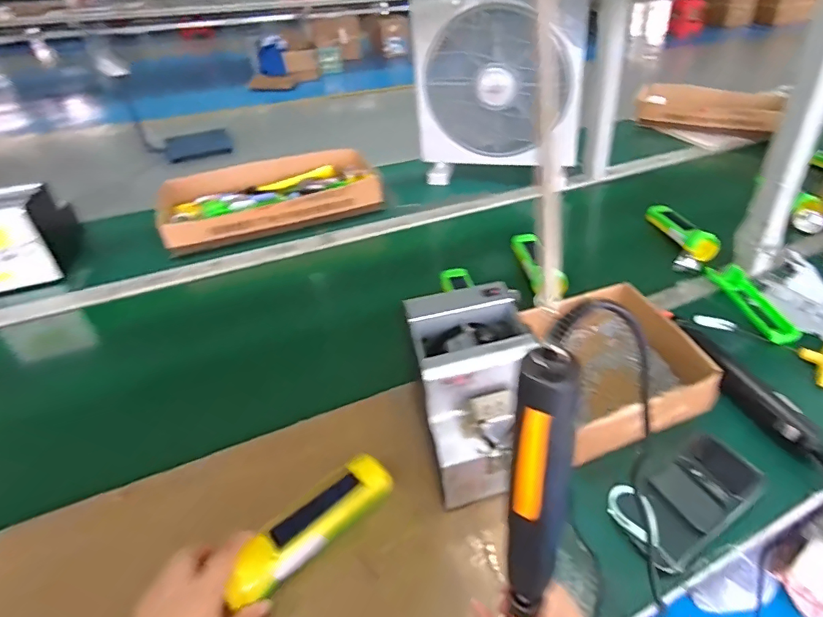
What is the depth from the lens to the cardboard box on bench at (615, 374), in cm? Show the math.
Opposite edges: (576, 433), (721, 379)
Physical size across the view ≈ 20.1 cm
Apparent size = √((721 - 576)² + (433 - 379)²) = 155 px
Focal length ≈ 480 px
Distance = focal length × physical size / apparent size = 480 × 20.1 / 155 = 62.2 cm
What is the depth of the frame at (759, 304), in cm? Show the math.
Opposite edges: (713, 268), (788, 345)
Physical size across the view ≈ 17.0 cm
Apparent size = √((788 - 713)² + (345 - 268)²) = 107 px
Distance = focal length × physical size / apparent size = 480 × 17.0 / 107 = 76.3 cm
